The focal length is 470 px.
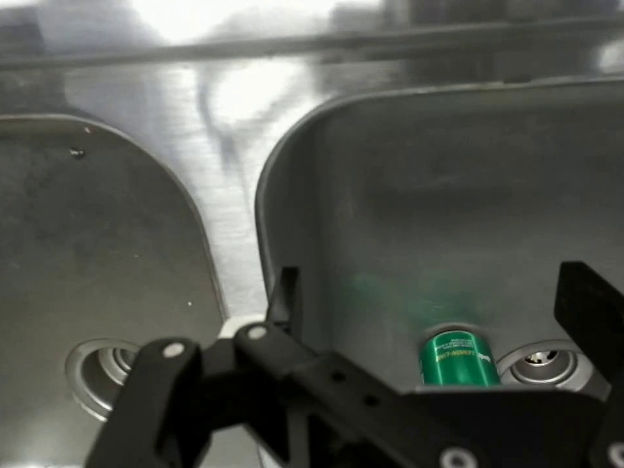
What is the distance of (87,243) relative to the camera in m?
0.367

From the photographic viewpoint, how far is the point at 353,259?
1.091 feet

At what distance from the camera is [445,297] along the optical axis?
0.345 metres

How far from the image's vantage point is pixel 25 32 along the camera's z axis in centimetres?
16.3

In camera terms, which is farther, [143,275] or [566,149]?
[143,275]

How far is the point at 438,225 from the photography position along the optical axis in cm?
31.6

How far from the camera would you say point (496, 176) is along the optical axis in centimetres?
29.3

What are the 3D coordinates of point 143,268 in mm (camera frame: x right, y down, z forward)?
(-129, 27, 373)

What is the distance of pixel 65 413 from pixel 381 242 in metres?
0.364

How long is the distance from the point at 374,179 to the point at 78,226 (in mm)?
221

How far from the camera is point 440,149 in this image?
288 mm

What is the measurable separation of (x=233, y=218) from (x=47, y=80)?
79 mm

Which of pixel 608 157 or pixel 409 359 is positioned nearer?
pixel 608 157

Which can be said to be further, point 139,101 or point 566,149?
point 566,149

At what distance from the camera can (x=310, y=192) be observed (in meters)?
0.272

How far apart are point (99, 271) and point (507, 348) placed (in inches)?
12.79

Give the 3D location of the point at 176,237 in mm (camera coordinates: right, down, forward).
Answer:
(-98, 3, 351)

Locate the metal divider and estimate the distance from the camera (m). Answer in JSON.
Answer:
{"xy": [230, 208], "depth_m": 0.187}
